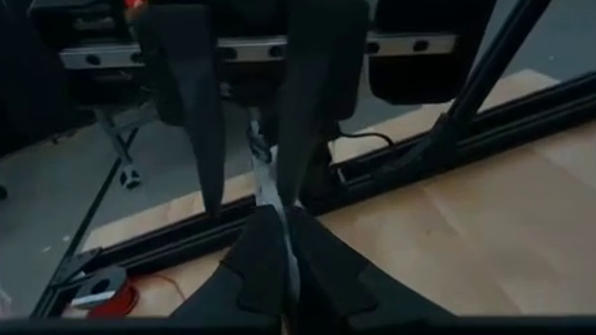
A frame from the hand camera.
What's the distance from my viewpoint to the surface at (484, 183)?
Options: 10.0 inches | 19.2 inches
19.2 inches
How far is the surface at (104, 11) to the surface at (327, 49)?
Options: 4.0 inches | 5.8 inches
4.0 inches
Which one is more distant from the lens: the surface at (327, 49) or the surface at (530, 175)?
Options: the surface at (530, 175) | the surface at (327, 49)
the surface at (530, 175)
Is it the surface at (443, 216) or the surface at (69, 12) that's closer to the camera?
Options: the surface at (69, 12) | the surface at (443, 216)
the surface at (69, 12)
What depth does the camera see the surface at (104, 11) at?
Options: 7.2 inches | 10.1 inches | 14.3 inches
7.2 inches
